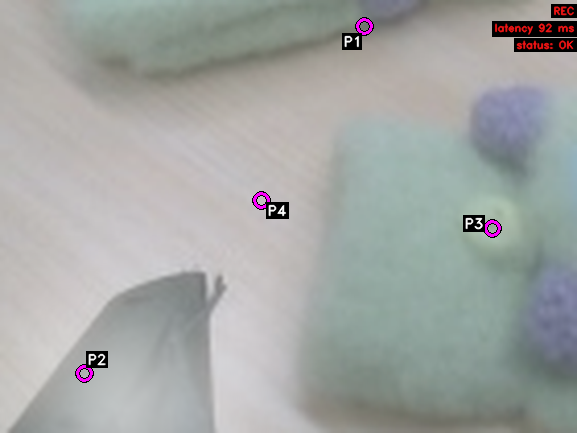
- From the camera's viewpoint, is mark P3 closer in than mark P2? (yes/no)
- no
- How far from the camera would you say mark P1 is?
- Its depth is about 20.9 cm.
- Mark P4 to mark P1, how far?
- Just about 5.3 cm.
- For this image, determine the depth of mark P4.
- The camera is 18.2 cm from mark P4.
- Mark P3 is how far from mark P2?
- I get 9.3 cm.
